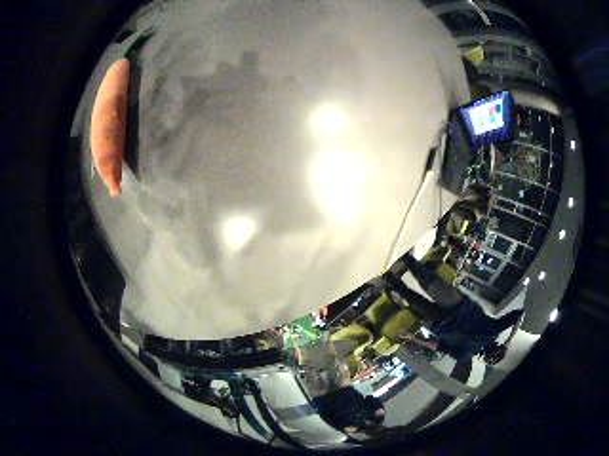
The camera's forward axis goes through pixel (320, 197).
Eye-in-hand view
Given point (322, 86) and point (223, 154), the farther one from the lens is point (322, 86).
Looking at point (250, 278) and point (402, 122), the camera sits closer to point (250, 278).
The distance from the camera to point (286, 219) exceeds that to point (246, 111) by 5 cm.
